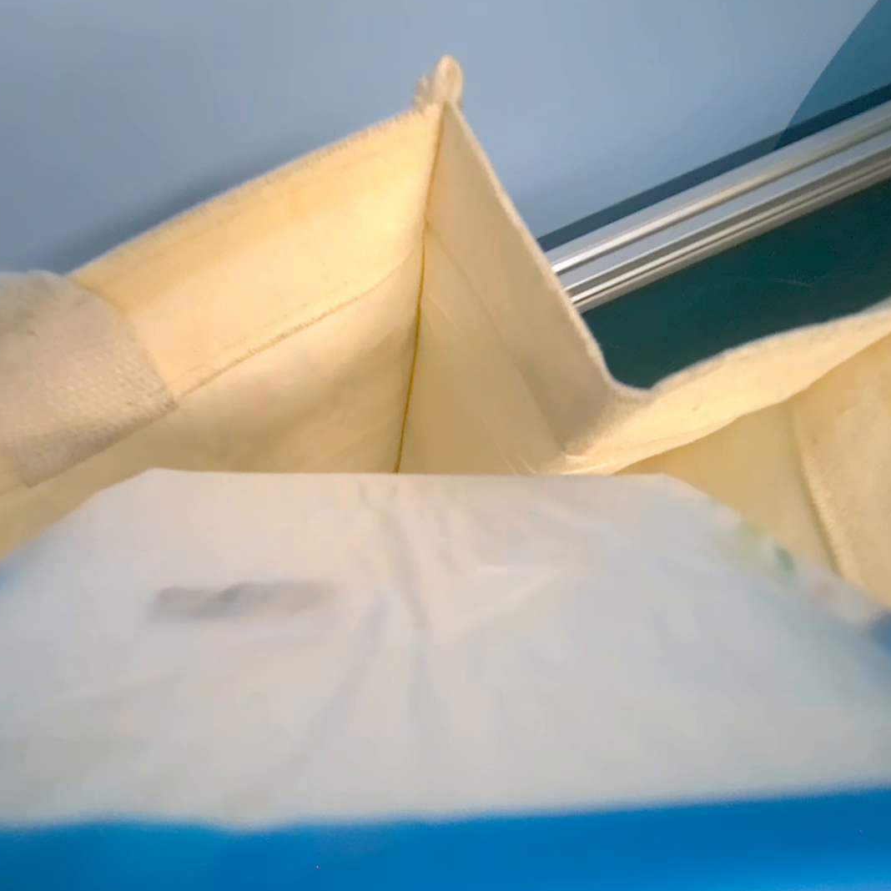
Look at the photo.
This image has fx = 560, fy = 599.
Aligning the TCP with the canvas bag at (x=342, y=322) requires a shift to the left.
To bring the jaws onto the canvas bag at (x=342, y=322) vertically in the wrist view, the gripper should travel 59 mm up.
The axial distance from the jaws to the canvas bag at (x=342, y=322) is 86 mm.
